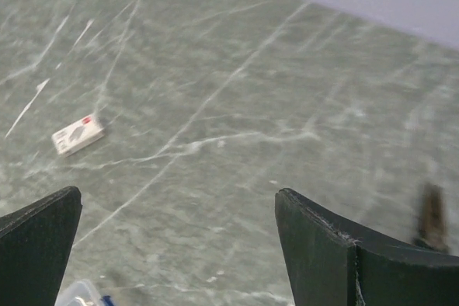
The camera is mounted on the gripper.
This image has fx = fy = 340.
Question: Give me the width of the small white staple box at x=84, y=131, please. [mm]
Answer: 32mm

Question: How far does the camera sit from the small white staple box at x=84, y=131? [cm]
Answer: 41.4cm

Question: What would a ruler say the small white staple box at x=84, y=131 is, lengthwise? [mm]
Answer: 60mm

